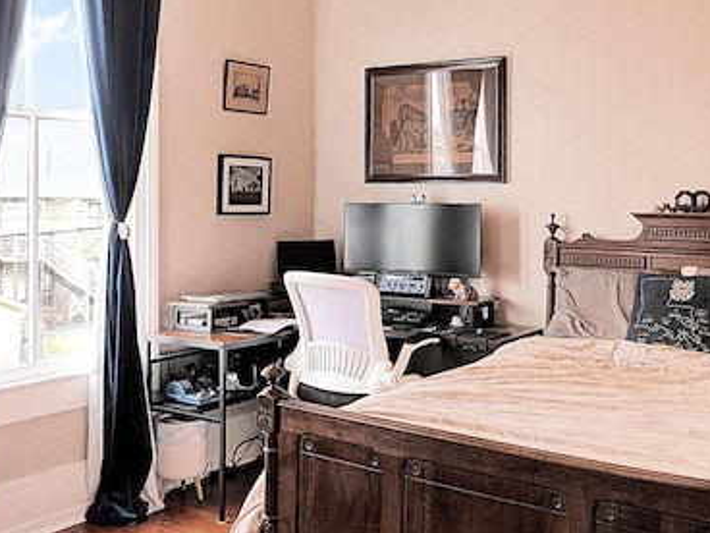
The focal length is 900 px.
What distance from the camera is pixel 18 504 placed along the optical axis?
12.4 feet

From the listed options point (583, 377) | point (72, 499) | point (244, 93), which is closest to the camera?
point (583, 377)

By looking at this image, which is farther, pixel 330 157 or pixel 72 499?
pixel 330 157

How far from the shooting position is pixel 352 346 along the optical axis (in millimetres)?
3867

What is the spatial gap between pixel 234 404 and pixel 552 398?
81.3 inches

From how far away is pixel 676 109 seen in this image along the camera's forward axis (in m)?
4.12

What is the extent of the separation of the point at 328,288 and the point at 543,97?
5.19 ft

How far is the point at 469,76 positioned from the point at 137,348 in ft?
7.18

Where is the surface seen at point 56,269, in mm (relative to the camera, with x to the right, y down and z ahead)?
(-1321, 12, 4020)

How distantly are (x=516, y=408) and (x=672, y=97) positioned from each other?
2020 millimetres

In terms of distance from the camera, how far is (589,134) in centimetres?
437

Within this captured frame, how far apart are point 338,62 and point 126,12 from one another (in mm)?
1497

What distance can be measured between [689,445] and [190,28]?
3163 mm

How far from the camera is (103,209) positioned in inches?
163

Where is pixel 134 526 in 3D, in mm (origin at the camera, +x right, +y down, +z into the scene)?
(-973, 1144, 4004)

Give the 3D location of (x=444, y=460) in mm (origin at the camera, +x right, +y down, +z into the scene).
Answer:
(239, 515, 2385)

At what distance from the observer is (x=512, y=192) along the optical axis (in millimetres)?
4618

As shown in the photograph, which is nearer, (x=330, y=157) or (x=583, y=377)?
(x=583, y=377)

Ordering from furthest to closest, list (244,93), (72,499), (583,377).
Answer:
(244,93) → (72,499) → (583,377)

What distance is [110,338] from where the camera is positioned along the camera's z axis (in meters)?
4.03

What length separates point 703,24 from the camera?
13.2ft

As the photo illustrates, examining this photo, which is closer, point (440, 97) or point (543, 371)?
point (543, 371)

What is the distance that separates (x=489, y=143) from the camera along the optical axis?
467 cm
